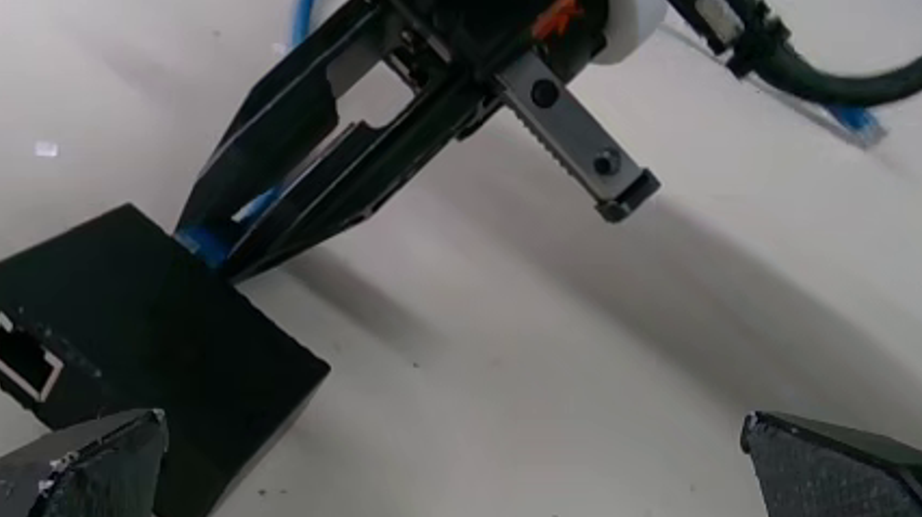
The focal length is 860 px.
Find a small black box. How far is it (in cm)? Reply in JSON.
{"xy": [98, 323], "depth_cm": 16.0}
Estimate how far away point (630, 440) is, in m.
0.219
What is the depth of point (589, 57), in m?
0.207
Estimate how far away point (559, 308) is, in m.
0.240
